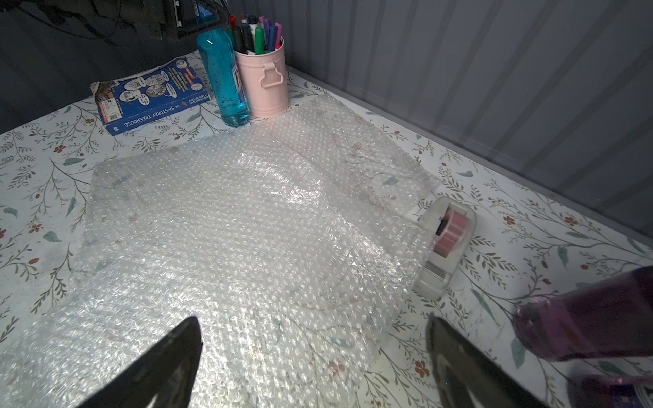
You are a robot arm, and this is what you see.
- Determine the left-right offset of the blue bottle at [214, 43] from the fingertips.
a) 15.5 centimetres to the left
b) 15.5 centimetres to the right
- a
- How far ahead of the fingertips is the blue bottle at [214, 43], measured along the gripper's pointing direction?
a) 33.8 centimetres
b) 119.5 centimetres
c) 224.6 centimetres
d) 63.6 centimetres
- a
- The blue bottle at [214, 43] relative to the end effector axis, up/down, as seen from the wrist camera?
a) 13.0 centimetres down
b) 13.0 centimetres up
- b
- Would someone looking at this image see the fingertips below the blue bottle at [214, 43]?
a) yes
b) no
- a
